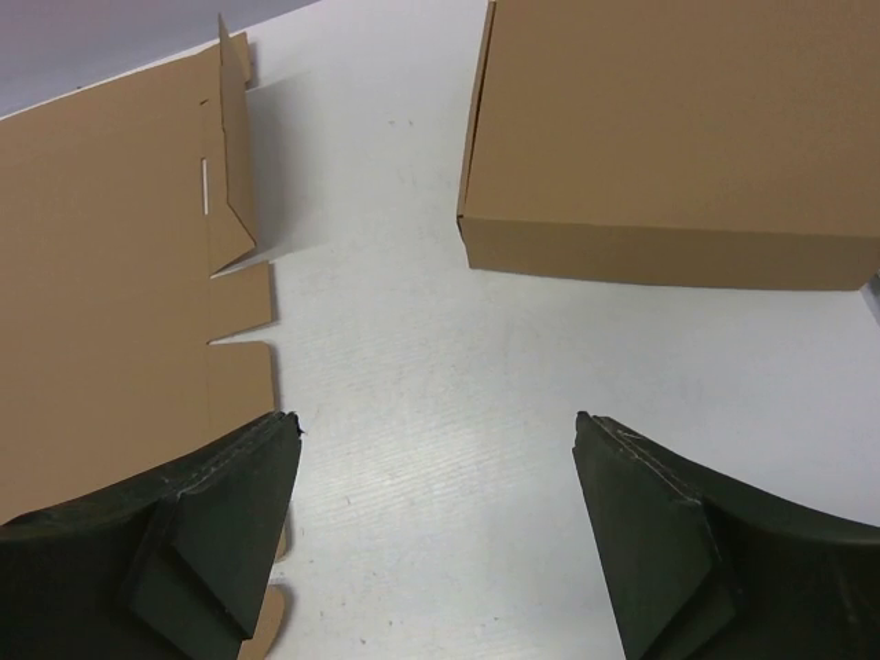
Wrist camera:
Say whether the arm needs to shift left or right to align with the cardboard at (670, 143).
I'm going with right.
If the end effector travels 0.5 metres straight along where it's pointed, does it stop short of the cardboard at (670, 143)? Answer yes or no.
No
